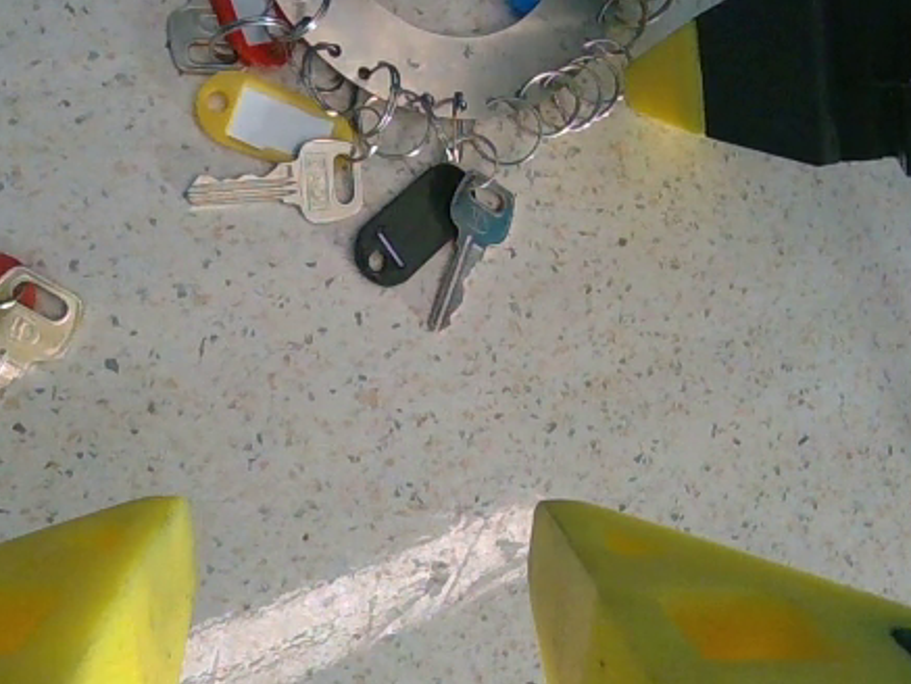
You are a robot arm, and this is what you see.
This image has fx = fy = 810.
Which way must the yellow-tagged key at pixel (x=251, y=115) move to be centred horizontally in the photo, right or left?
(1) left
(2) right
(2)
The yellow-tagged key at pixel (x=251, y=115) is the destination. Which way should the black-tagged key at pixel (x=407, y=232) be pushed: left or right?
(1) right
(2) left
(2)
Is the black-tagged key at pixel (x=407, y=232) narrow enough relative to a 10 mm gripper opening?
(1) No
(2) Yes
(1)
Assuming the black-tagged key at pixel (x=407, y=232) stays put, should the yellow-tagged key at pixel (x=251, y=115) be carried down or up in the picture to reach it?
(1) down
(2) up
(1)
